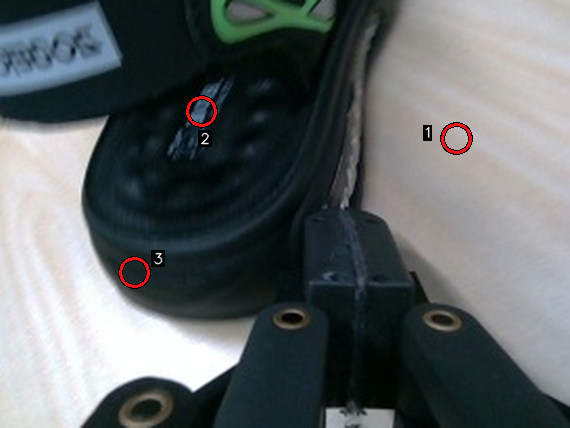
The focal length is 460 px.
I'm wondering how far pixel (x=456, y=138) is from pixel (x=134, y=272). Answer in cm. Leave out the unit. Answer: 9.6
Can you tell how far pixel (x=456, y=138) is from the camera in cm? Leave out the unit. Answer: 13.0
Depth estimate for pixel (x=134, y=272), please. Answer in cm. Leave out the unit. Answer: 11.4
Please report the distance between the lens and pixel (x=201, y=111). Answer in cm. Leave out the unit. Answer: 11.2
